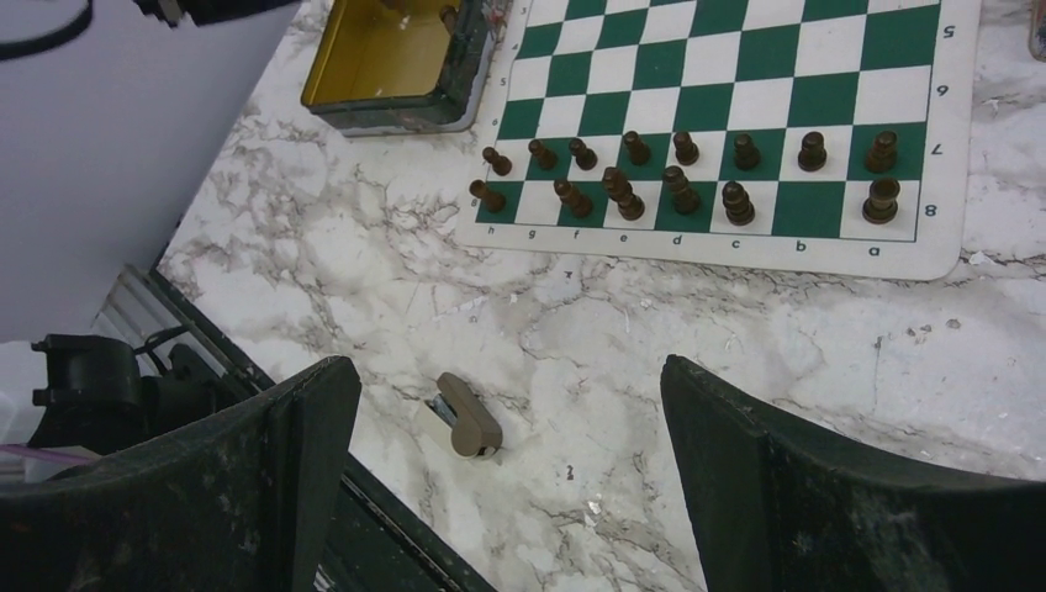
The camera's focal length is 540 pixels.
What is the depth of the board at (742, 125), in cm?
37.6
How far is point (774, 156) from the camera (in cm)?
34.0
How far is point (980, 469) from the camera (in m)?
0.26
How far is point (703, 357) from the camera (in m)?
0.33
